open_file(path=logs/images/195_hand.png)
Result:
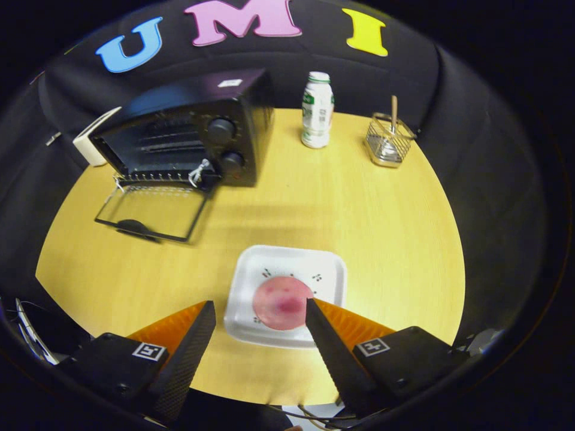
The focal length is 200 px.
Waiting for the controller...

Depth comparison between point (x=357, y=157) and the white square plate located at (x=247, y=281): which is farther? Point (x=357, y=157).
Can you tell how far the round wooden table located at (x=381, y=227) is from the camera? Approximately 303mm.
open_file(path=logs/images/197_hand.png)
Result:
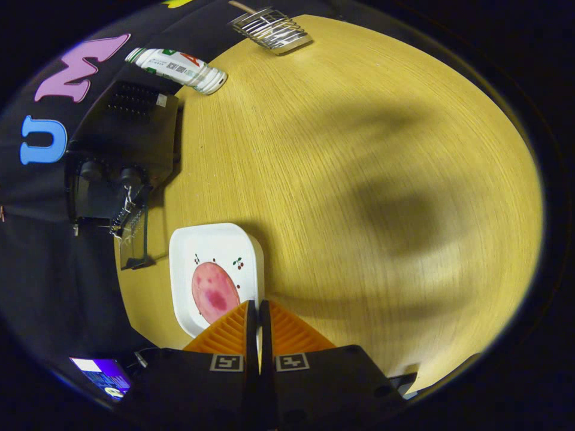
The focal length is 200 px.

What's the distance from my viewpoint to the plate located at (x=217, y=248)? Approximately 191mm.
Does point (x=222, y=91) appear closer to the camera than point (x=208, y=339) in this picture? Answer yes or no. No.
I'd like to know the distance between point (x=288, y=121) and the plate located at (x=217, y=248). Approximately 167mm.
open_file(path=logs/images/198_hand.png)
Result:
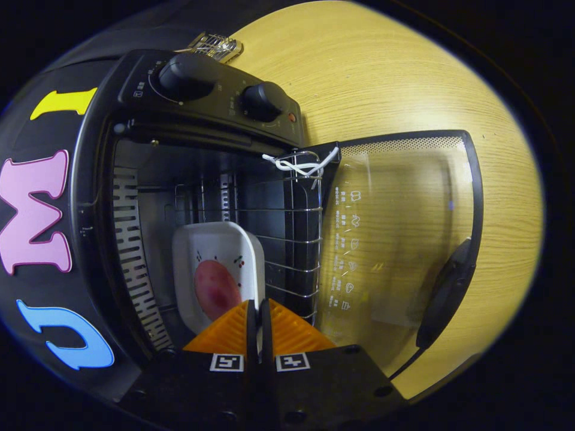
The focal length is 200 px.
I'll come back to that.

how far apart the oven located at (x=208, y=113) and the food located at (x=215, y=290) Approximately 183mm.
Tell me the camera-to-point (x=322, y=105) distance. Approximately 184mm.
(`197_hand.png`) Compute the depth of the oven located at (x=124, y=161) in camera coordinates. Approximately 192mm.
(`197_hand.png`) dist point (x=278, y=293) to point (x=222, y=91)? Approximately 339mm.
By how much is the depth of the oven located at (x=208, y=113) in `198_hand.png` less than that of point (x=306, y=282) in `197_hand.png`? 61mm.
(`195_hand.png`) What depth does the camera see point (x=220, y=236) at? Approximately 302mm.
